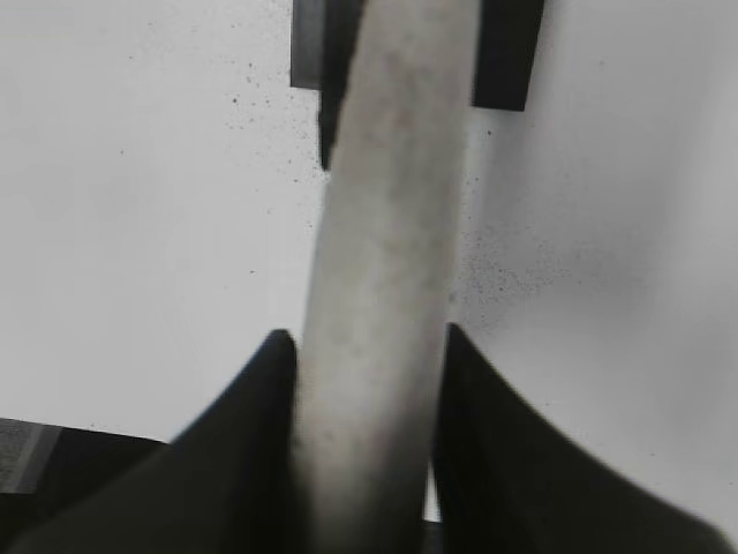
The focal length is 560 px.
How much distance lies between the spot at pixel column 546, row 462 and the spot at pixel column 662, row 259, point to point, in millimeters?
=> 161 millimeters.
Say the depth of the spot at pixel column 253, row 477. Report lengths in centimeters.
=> 7.5 centimeters.
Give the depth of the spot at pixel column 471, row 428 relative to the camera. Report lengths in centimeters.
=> 8.3 centimeters.
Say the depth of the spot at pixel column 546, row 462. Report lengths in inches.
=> 2.8 inches.
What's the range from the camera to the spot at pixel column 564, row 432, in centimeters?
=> 23.8 centimeters.
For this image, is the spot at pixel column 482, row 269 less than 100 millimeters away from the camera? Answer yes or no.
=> No.
